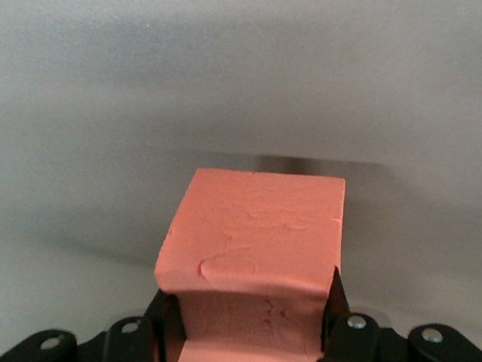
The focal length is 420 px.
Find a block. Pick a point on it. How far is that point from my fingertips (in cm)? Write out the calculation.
Where the fingertips would meet: at (254, 285), depth ≈ 16.4 cm
Block: at (249, 256), depth ≈ 12.9 cm
Forward = object depth − fingertip depth = 12.9 − 16.4 = -3.5 cm
Right of the fingertips ≈ 0.1 cm
Down from the fingertips ≈ -2.2 cm
Distance = √(forward² + right² + down²) = √((-3.5)² + 0.1² + (-2.2)²) = 4.1 cm
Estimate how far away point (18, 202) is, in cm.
25.8
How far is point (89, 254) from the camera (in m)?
0.256
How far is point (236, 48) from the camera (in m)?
0.198
